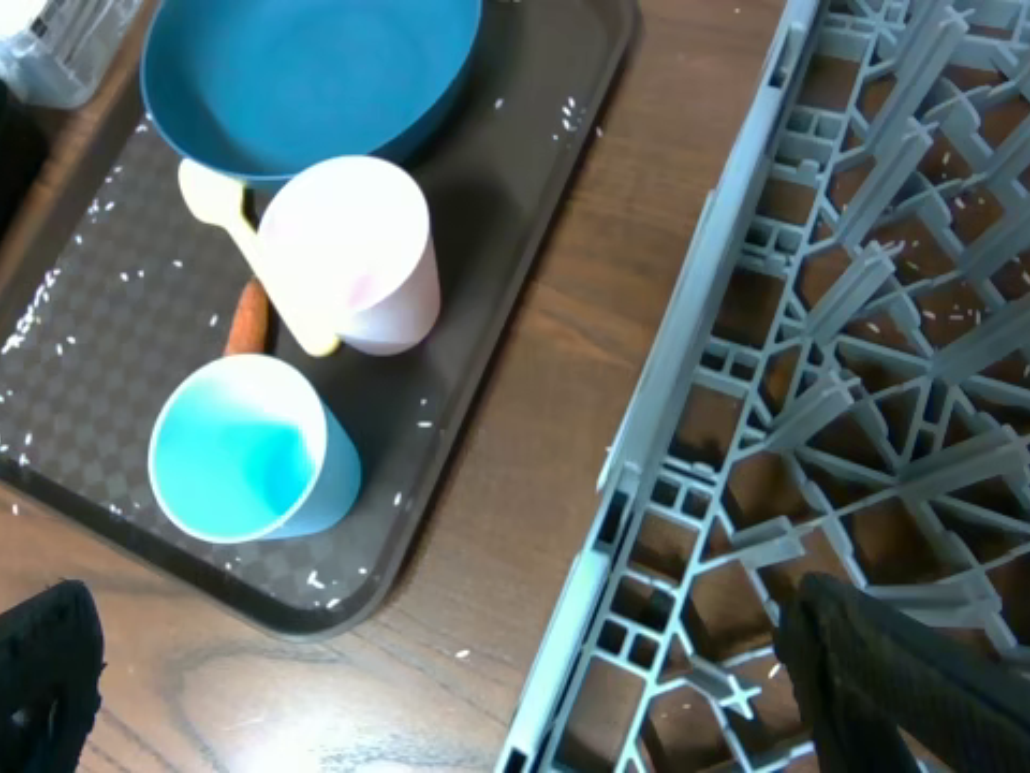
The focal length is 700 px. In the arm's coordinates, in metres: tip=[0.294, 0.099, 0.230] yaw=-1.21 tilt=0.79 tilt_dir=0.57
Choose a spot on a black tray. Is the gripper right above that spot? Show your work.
Black tray: at (146, 271)
Where the gripper would land: (541, 634)
Gap right in the image ≈ -0.225 m
Gap up in the image ≈ 0.203 m
Image right, in the arm's axes = (cos(yaw), sin(yaw)) = (cos(-1.21), sin(-1.21)) = (0.353, -0.936)
Image up, in the arm's axes = (-sin(yaw), cos(yaw)) = (0.936, 0.353)
Move = gap right * image right + gap up * image up = -0.225 * (0.353, -0.936) + 0.203 * (0.936, 0.353) = (0.111, 0.282) m
Target = tip + move = (0.294, 0.099) + (0.111, 0.282) = (0.405, 0.381) m
Length of the move = sqrt(0.111^2 + 0.282^2) = 0.303 m
Lined up (within 0.02 m)? 0.303 >= 0.02, so no
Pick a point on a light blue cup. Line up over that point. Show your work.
Light blue cup: at (252, 447)
Where the gripper would land: (541, 634)
Gap right in the image ≈ -0.133 m
Gap up in the image ≈ 0.084 m
Image right, in the arm's axes = (cos(yaw), sin(yaw)) = (cos(-1.21), sin(-1.21)) = (0.353, -0.936)
Image up, in the arm's axes = (-sin(yaw), cos(yaw)) = (0.936, 0.353)
Move = gap right * image right + gap up * image up = -0.133 * (0.353, -0.936) + 0.084 * (0.936, 0.353) = (0.032, 0.154) m
Target = tip + move = (0.294, 0.099) + (0.032, 0.154) = (0.326, 0.253) m
Length of the move = sqrt(0.032^2 + 0.154^2) = 0.157 m
Lined up already (within 0.02 m)? 0.157 >= 0.02, so no
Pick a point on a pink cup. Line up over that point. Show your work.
Pink cup: at (346, 215)
Where the gripper would land: (541, 634)
Gap right in the image ≈ -0.079 m
Gap up in the image ≈ 0.187 m
Image right, in the arm's axes = (cos(yaw), sin(yaw)) = (cos(-1.21), sin(-1.21)) = (0.353, -0.936)
Image up, in the arm's axes = (-sin(yaw), cos(yaw)) = (0.936, 0.353)
Move = gap right * image right + gap up * image up = -0.079 * (0.353, -0.936) + 0.187 * (0.936, 0.353) = (0.147, 0.140) m
Target = tip + move = (0.294, 0.099) + (0.147, 0.140) = (0.441, 0.239) m
Length of the move = sqrt(0.147^2 + 0.140^2) = 0.203 m
Lined up already (within 0.02 m)? 0.203 >= 0.02, so no
